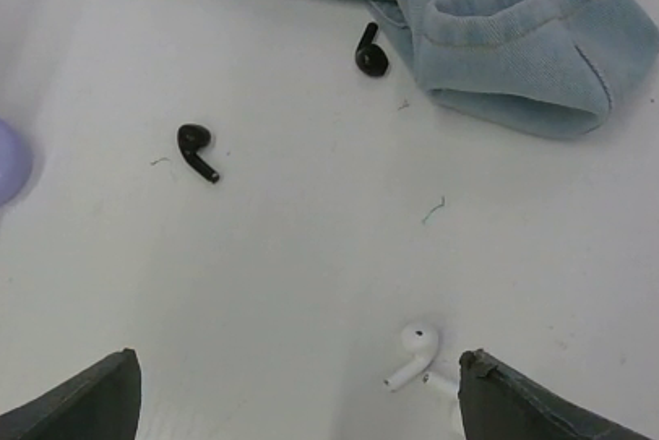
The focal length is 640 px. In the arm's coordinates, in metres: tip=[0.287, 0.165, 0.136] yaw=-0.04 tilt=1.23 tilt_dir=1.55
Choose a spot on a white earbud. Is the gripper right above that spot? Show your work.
White earbud: pixel (421, 338)
Where the gripper would land: (317, 432)
Offset right in the image: about 0.044 m
Offset up in the image: about 0.039 m
Image right, in the arm's axes = (cos(yaw), sin(yaw)) = (cos(-0.04), sin(-0.04)) = (0.999, -0.040)
Image up, in the arm's axes = (-sin(yaw), cos(yaw)) = (0.040, 0.999)
Move = offset right * image right + offset up * image up = 0.044 * (0.999, -0.040) + 0.039 * (0.040, 0.999) = (0.046, 0.037) m
New position = tip + move = (0.287, 0.165) + (0.046, 0.037) = (0.333, 0.202) m
Length of the move = sqrt(0.046^2 + 0.037^2) = 0.059 m
Lined up (within 0.02 m)? 0.059 >= 0.02, so no
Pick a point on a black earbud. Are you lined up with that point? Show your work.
Black earbud: pixel (374, 62)
Where the gripper would land: (317, 432)
Offset right in the image: about 0.030 m
Offset up in the image: about 0.180 m
Image right, in the arm's axes = (cos(yaw), sin(yaw)) = (cos(-0.04), sin(-0.04)) = (0.999, -0.040)
Image up, in the arm's axes = (-sin(yaw), cos(yaw)) = (0.040, 0.999)
Move = offset right * image right + offset up * image up = 0.030 * (0.999, -0.040) + 0.180 * (0.040, 0.999) = (0.037, 0.179) m
New position = tip + move = (0.287, 0.165) + (0.037, 0.179) = (0.324, 0.344) m
Length of the move = sqrt(0.037^2 + 0.179^2) = 0.183 m
Lined up (within 0.02 m)? 0.183 >= 0.02, so no
